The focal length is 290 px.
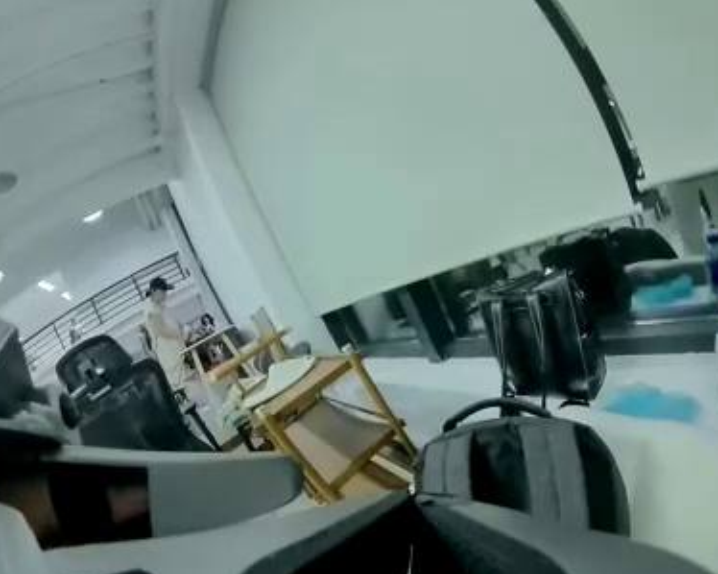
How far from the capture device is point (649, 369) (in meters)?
0.436

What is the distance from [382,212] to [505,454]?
815mm

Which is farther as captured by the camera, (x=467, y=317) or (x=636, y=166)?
(x=467, y=317)

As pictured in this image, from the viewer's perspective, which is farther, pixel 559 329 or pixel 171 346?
pixel 171 346

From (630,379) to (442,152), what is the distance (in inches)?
27.35

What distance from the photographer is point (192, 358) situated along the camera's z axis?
2.597 m

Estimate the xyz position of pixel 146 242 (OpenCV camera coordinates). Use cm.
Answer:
(-308.3, -74.6, 395.8)

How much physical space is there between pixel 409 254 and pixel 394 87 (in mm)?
479

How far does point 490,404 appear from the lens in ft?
1.117

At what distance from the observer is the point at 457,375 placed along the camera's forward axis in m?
0.946

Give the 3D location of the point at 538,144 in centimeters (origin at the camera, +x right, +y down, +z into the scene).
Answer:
(33.4, -29.5, 49.4)

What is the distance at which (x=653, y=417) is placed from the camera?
12.77 inches

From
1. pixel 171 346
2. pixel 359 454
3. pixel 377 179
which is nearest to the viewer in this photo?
pixel 359 454

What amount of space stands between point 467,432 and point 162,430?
1.327 metres

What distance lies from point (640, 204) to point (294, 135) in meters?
1.202

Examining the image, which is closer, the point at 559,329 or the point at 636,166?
the point at 636,166

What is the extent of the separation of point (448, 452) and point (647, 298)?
896 millimetres

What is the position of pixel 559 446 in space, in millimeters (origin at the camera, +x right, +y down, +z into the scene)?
(220, 170, 239)

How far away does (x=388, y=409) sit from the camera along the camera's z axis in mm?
649

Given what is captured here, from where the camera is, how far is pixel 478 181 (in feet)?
2.091

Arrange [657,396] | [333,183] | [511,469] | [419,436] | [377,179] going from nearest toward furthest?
[511,469] < [657,396] < [419,436] < [377,179] < [333,183]

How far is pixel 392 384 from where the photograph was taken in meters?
1.220

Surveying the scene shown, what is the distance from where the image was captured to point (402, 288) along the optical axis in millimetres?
1119
